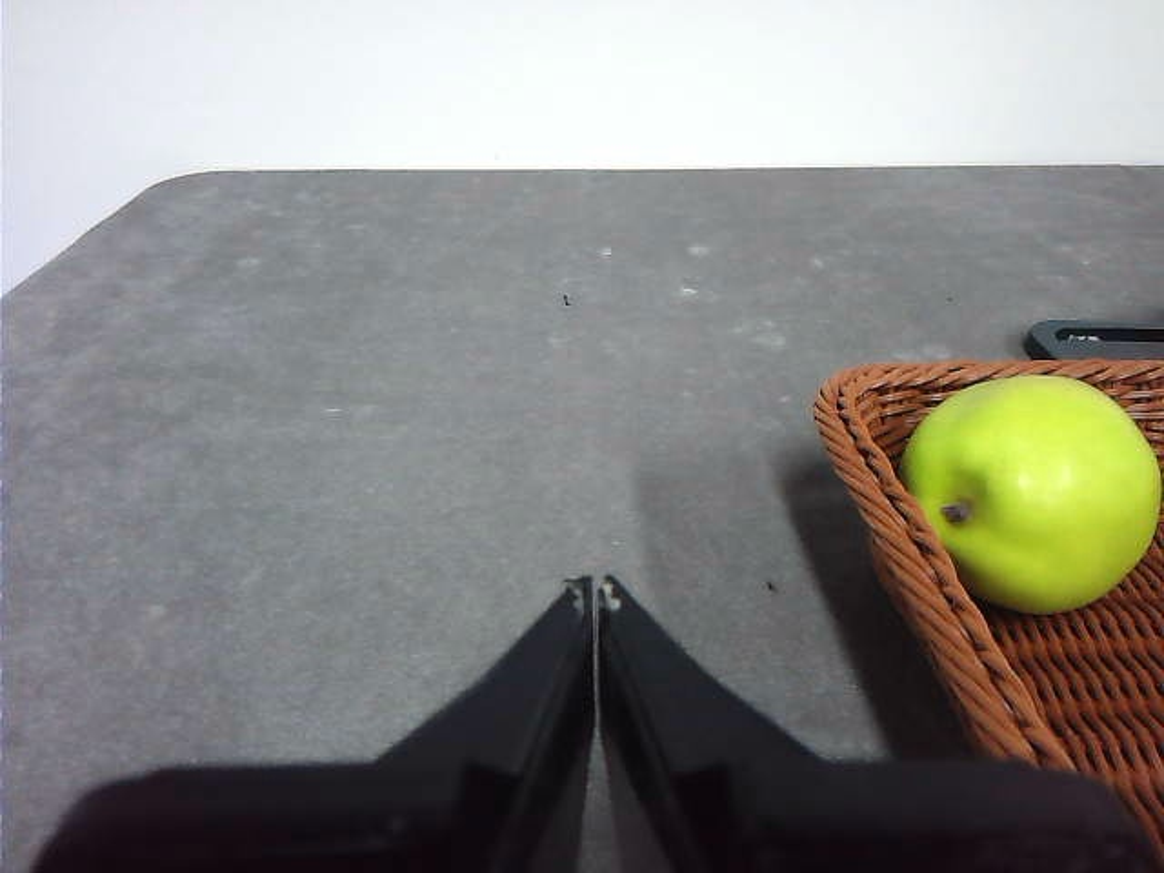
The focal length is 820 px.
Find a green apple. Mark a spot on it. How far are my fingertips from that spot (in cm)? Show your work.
Where the fingertips would meet: pixel (595, 604), depth ≈ 13.3 cm
Green apple: pixel (1032, 477), depth ≈ 23.2 cm
Forward = object depth - fingertip depth = 23.2 - 13.3 = 9.9 cm
Right of the fingertips ≈ 12.2 cm
Down from the fingertips ≈ -1.6 cm
Distance = √(forward² + right² + down²) = √(9.9² + 12.2² + (-1.6)²) = 15.8 cm
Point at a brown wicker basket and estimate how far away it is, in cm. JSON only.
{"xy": [1061, 692], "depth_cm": 24.4}
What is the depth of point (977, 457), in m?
0.240
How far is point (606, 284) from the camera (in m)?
0.526
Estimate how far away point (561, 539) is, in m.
0.320
